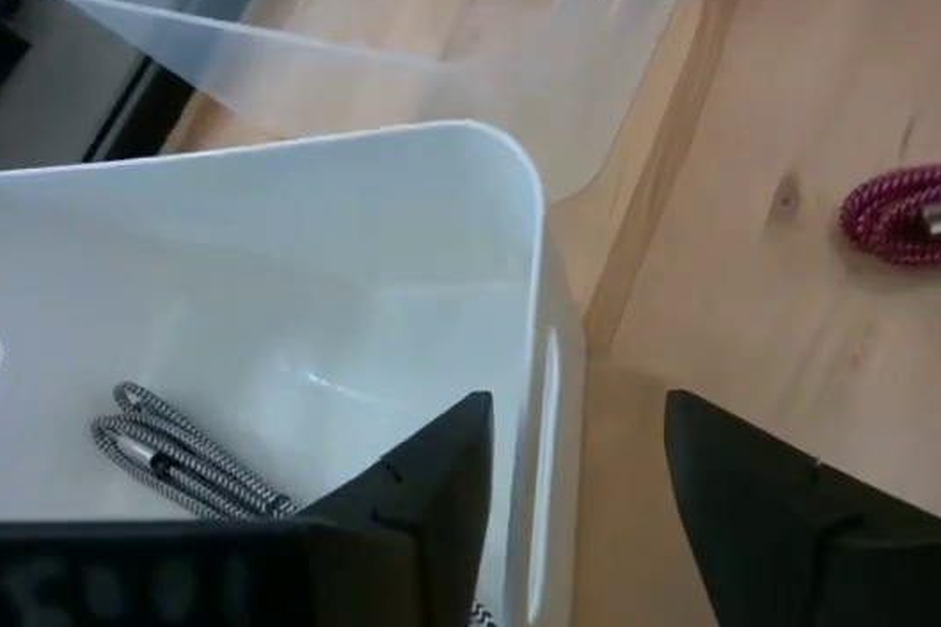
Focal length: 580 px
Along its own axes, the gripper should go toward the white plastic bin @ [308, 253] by 3 in left and 0 in up.
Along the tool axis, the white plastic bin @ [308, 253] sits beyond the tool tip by 4 in.
